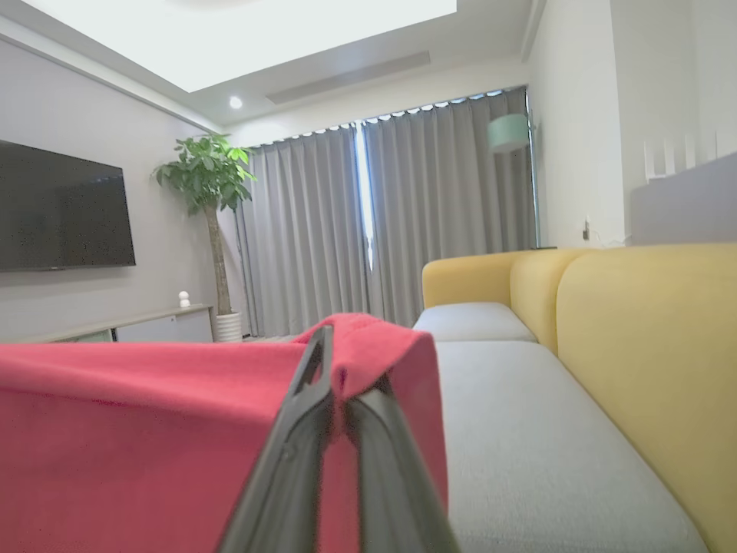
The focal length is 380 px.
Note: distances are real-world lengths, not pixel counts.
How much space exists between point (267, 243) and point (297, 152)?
38.69 inches

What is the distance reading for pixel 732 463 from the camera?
18.18 inches

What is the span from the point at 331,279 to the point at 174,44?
231.2cm

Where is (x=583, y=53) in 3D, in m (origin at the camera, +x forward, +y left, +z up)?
(1.941, -1.025, 1.067)

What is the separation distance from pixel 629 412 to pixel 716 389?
0.979ft

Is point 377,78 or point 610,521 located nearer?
point 610,521

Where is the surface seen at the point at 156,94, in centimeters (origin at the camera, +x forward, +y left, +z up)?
(315.8, 180.1, 155.1)

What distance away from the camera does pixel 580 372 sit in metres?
1.13

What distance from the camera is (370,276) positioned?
381.4 cm

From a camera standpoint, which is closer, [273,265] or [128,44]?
[128,44]

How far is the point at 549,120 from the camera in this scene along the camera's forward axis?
9.027 ft

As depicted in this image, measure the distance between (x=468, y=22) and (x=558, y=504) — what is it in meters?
3.26

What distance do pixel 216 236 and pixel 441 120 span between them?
2.31 metres

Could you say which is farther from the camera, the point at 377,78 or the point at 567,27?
the point at 377,78

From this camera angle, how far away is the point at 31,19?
210.6 centimetres

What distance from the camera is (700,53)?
4.852 ft

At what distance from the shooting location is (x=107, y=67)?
270.0 centimetres

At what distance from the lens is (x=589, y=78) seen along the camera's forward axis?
6.139ft

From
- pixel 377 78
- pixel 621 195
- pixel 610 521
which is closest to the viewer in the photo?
pixel 610 521

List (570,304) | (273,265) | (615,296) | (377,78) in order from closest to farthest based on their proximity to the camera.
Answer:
(615,296)
(570,304)
(377,78)
(273,265)

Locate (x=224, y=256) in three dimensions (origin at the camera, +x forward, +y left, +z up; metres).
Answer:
(3.656, 1.423, 0.195)

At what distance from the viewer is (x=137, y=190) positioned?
2.87m

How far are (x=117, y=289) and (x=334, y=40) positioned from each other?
96.20 inches
